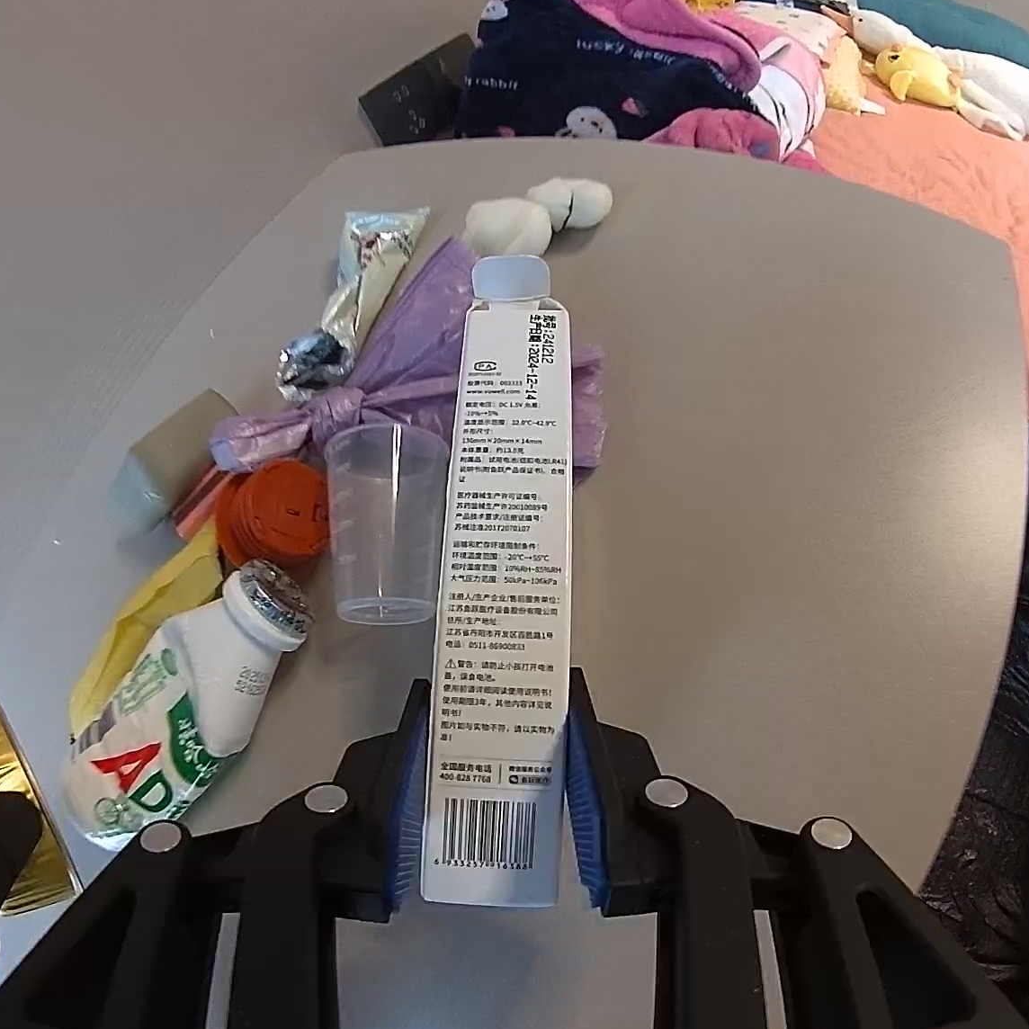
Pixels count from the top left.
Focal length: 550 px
* **the white carton @ (503, 620) width, estimated:** 26 mm.
